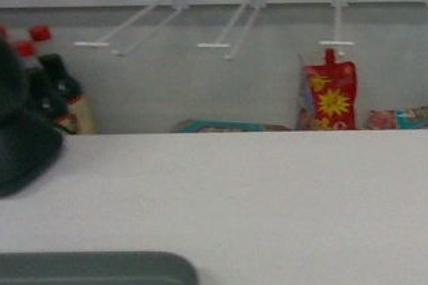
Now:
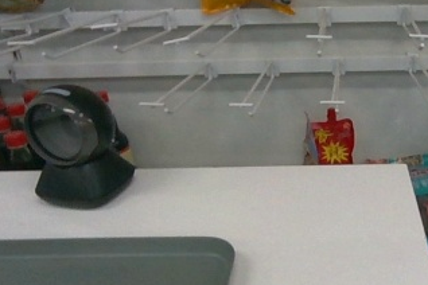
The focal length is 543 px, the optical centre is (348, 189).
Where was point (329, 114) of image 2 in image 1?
[327, 56]
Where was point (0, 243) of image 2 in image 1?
out of view
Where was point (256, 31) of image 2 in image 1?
out of view
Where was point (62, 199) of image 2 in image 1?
out of view
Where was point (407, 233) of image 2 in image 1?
out of view
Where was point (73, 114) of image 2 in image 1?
out of view
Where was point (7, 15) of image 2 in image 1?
out of view
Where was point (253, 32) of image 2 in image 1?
out of view
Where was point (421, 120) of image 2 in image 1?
out of view
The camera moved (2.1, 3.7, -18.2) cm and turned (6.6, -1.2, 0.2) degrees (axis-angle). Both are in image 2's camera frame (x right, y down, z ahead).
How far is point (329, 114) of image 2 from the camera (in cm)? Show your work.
Match in image 1: (327, 56)
Lens distortion: small
Without the rotation = (327, 56) rotated by (-6.6, 1.2, -0.2) degrees = (338, 121)
Disparity in x = 338 - 329 = 9 px, too small to triangulate
Depth by eye ≈ 110.8 cm
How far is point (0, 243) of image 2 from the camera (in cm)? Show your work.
Match in image 1: out of view, so can't triangulate
Depth by eye ≈ 54.5 cm
